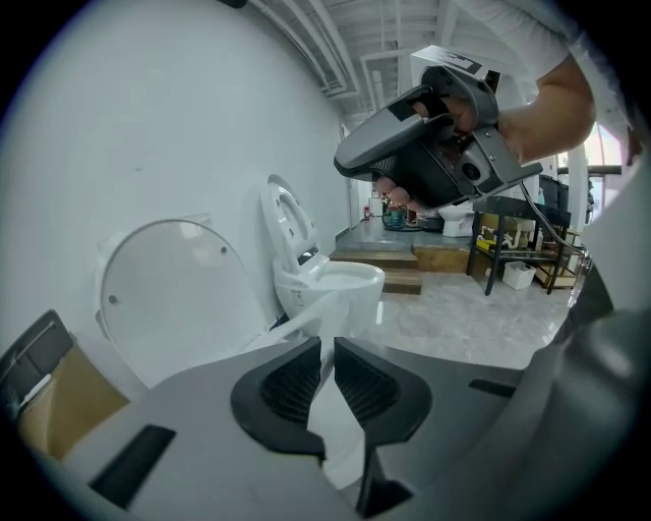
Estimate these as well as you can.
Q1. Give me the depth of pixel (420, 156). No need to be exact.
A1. ~0.11 metres

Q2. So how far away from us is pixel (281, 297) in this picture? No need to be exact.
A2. ~0.92 metres

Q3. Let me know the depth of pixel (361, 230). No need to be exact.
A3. ~2.93 metres

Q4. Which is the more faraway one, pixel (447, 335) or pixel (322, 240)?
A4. Pixel (322, 240)

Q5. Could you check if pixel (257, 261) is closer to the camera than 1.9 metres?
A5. Yes

